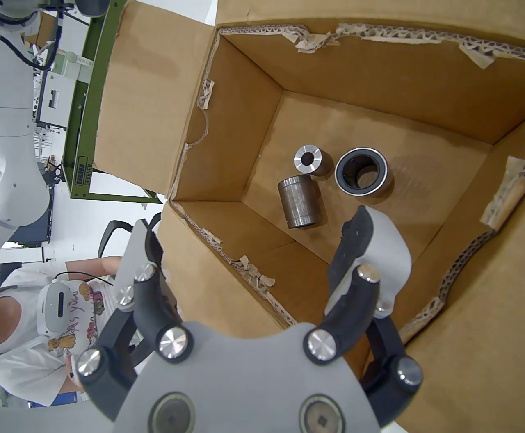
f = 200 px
The black-rimmed bearing measures 2 inches across.
The z-distance from the camera to the black-rimmed bearing is 9 inches.
